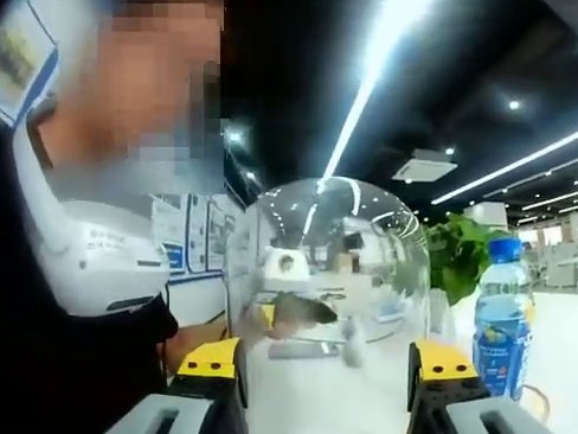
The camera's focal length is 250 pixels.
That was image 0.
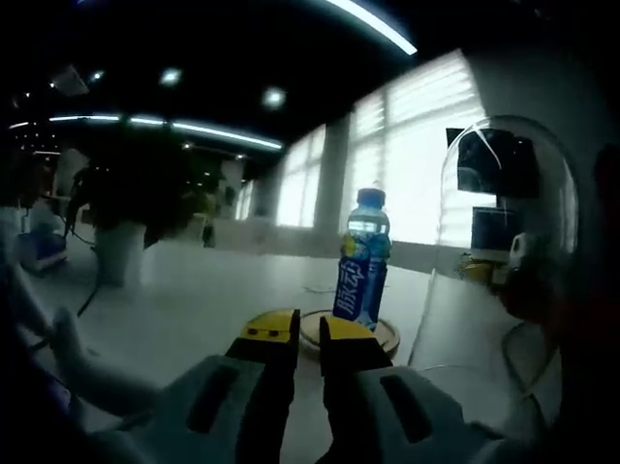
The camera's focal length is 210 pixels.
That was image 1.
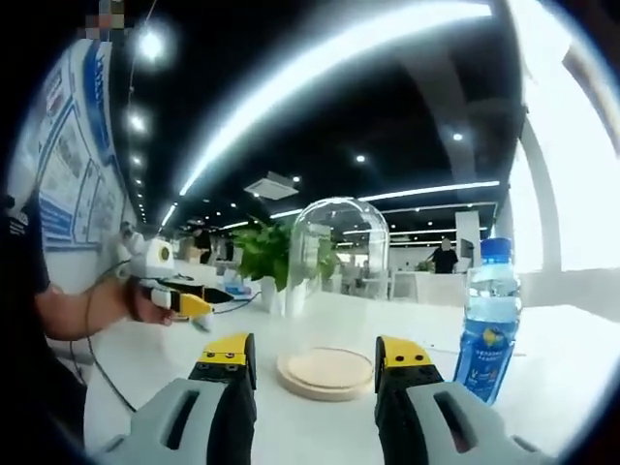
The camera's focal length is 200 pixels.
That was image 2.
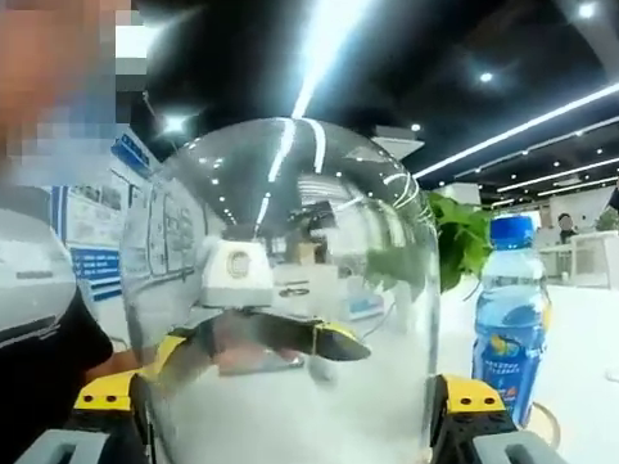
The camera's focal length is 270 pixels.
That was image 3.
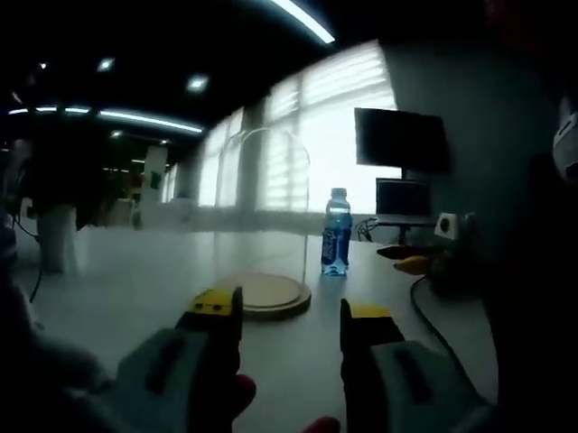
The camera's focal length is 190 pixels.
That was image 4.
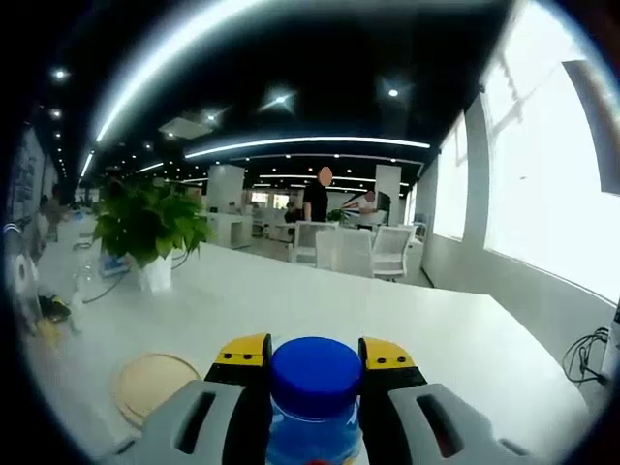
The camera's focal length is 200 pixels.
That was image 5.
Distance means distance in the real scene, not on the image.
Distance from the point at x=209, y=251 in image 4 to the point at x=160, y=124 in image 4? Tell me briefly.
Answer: Looks like 412 centimeters.
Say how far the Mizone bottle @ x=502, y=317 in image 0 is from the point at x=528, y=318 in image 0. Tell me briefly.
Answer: Roughly 3 centimeters.
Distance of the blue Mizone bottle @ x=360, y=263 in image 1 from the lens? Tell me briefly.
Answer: Depth: 25 centimeters.
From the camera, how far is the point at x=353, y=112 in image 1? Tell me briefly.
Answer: About 270 centimeters.
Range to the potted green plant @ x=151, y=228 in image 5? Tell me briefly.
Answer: About 38 centimeters.
